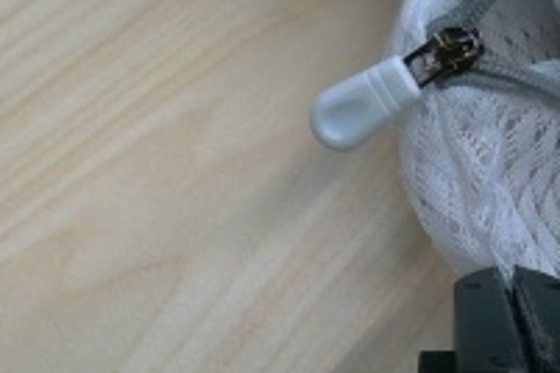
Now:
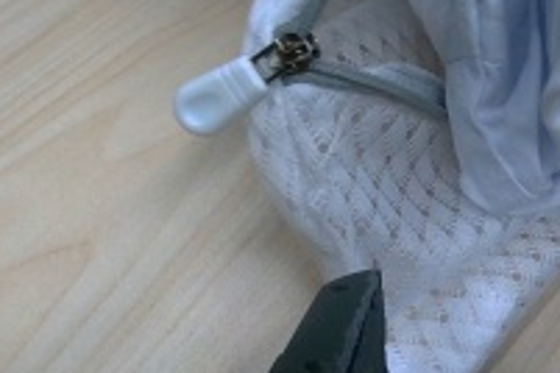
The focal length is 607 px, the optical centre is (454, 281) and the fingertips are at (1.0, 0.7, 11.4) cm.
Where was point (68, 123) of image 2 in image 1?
[156, 124]
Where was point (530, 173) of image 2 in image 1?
out of view
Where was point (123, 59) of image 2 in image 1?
[214, 53]
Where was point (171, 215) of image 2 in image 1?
[268, 232]
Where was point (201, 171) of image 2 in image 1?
[300, 182]
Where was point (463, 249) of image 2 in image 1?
out of view
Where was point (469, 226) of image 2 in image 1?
out of view
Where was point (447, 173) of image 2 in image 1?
out of view
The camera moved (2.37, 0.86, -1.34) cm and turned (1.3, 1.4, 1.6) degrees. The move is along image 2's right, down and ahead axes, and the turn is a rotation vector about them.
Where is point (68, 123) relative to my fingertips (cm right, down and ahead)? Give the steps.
Match in image 1: (156, 124)
Lens distortion: small
Corrected for the turn = (156, 124) rotated by (-1.3, -1.4, -1.6) degrees = (135, 145)
Shift in x = 135 − 68 = 67 px
Pixels from centre = 135 − 454 = -319 px
Depth = (focal length × move right − pixels from centre × move ahead) ÷ shift = (607 × 2.37 − (-319) × (-1.34)) ÷ 67 = (1438.59 − 427.46) ÷ 67 = 1011.13 ÷ 67 = 15.1 cm
Right of the camera = (x − centre x) × depth ÷ focal length = (68 − 454) × 15.1 ÷ 607 = -9.6 cm
Down from the camera = (y − centre y) × depth ÷ focal length = (123 − 281) × 15.1 ÷ 607 = -3.9 cm
From the fingertips = (right, down, depth) − fingertips = (-9.6, -3.9, 15.1) − (1.0, 0.7, 11.4) = (-10.6, -4.6, 3.7) cm
Would closing now pinch that exact spot? no
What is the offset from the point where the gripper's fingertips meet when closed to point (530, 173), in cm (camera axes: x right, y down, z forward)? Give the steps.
Match in image 1: out of view, so can't triangulate
Depth by eye ≈ 13.1 cm
Right of the camera = (x − centre x) × depth ÷ focal length = (530 − 454) × 13.1 ÷ 607 = 1.6 cm
Down from the camera = (y − centre y) × depth ÷ focal length = (173 − 281) × 13.1 ÷ 607 = -2.3 cm
From the fingertips = (right, down, depth) − fingertips = (1.6, -2.3, 13.1) − (1.0, 0.7, 11.4) = (0.6, -3.0, 1.7) cm
Would closing now pinch that exact spot? no
